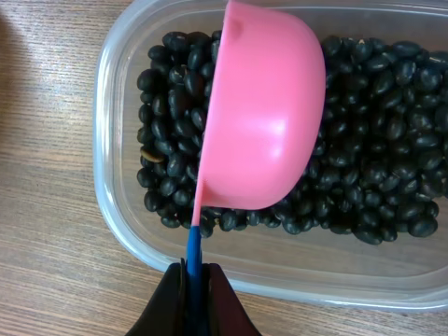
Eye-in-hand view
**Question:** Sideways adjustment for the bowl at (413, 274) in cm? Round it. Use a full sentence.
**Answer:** The side offset from the fingertips to the bowl at (413, 274) works out to 13 centimeters to the right.

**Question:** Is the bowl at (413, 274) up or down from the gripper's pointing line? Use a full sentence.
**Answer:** In the gripper's frame, the vertical direction toward the bowl at (413, 274) is down.

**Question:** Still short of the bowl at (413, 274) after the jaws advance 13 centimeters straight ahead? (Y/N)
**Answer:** N

